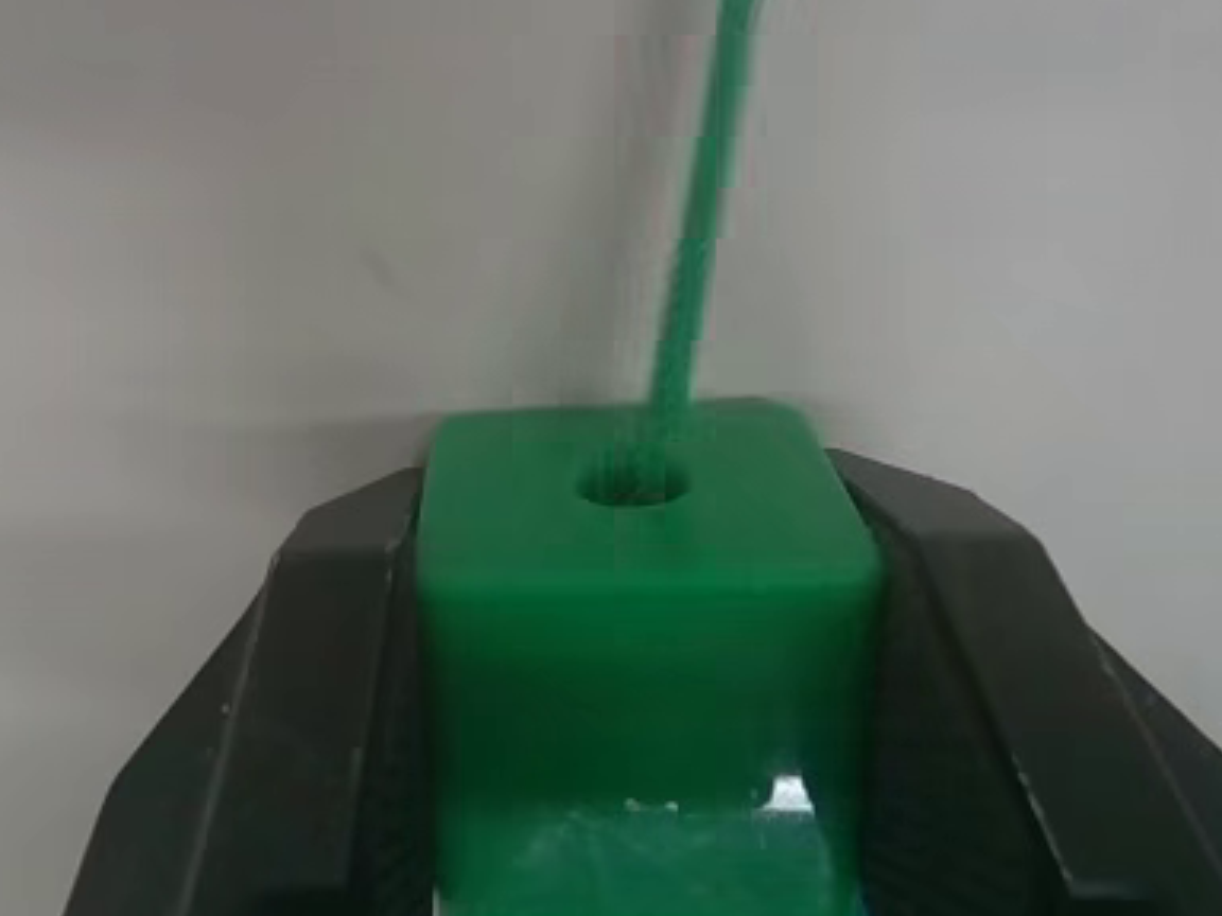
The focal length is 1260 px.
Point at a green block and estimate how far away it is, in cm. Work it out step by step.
Pixel: (644, 669)
Opposite edges: (430, 681), (866, 671)
Size in the image = sqrt((866 - 430)^2 + (681 - 671)^2) = 436 px
Actual size: about 2.6 cm
Depth = focal length * actual size / size in the image = 1260 * 2.6 / 436 = 7.5 cm
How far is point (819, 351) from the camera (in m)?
0.094
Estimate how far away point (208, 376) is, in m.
0.096
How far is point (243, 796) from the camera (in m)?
0.061
